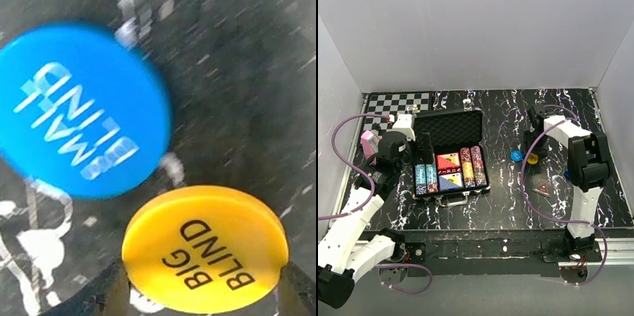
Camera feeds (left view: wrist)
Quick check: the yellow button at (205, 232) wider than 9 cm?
No

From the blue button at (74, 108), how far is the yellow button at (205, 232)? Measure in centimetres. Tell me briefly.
4.9 cm or so.

